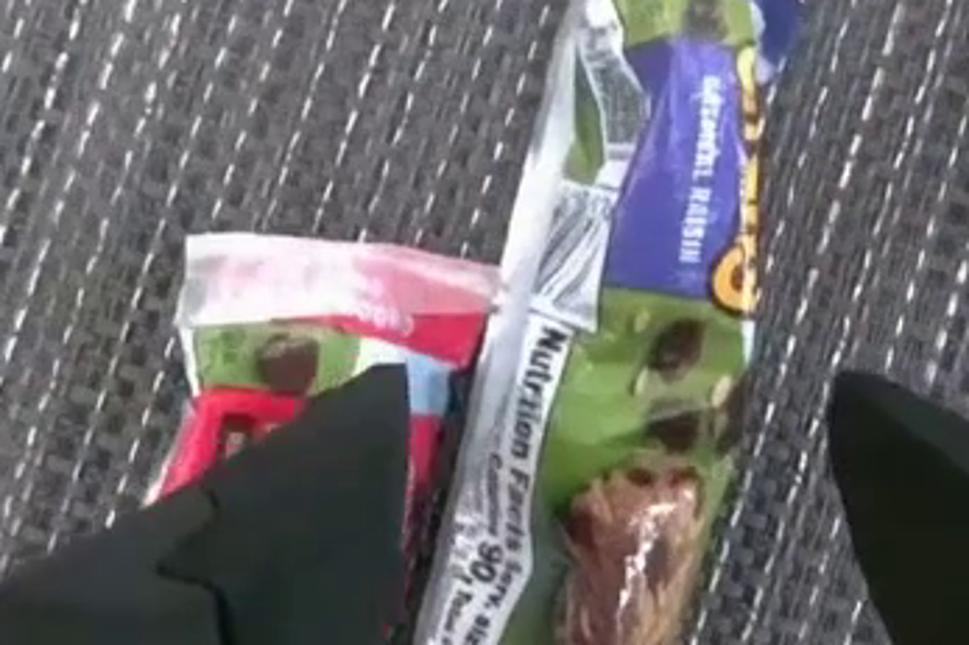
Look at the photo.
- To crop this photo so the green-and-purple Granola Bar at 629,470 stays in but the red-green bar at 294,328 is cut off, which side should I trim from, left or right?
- Left
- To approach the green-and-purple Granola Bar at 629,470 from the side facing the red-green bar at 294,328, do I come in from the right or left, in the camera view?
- Left
